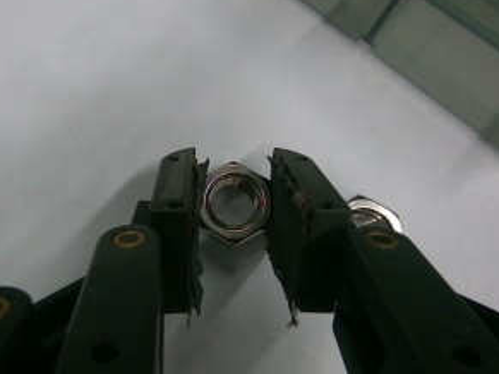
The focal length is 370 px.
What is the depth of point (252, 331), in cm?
10.5
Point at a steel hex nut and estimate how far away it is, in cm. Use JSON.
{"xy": [235, 201], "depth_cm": 10.5}
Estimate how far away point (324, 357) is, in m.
0.103
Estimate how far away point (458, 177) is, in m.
0.116
